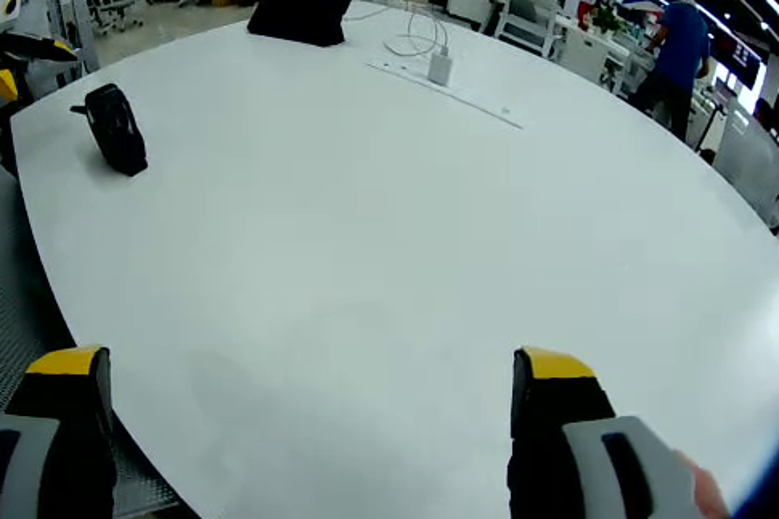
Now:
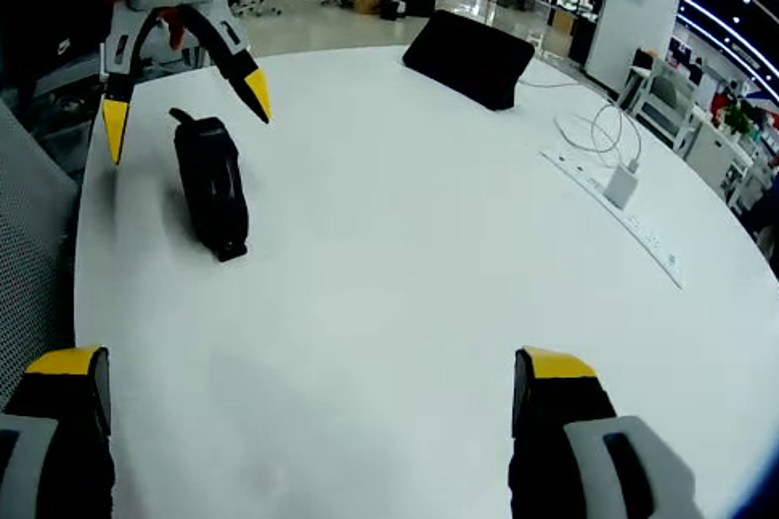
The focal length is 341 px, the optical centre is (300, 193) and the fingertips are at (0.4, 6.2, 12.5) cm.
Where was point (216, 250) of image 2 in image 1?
[124, 172]
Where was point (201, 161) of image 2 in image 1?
[105, 108]
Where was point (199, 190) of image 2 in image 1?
[106, 126]
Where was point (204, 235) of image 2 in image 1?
[114, 163]
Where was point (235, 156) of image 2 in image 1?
[126, 104]
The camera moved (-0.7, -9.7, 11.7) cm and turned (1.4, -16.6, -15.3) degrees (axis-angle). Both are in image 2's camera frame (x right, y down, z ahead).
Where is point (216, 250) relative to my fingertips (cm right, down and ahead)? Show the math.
Match in image 1: (124, 172)
Lens distortion: too large to triangulate
Estimated depth ~ 26.3 cm
Right of the camera ~ -6.6 cm
Down from the camera ~ 4.5 cm
From the fingertips = (right, down, depth) - fingertips = (-6.6, 4.5, 26.3) - (0.4, 6.2, 12.5) = (-7.0, -1.7, 13.8) cm
Between the fingers? no
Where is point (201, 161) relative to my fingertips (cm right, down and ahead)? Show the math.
Match in image 1: (105, 108)
Lens distortion: too large to triangulate
Estimated depth ~ 23.8 cm
Right of the camera ~ -7.1 cm
Down from the camera ~ -2.3 cm
From the fingertips = (right, down, depth) - fingertips = (-7.1, -2.3, 23.8) - (0.4, 6.2, 12.5) = (-7.5, -8.5, 11.3) cm
Between the fingers? no
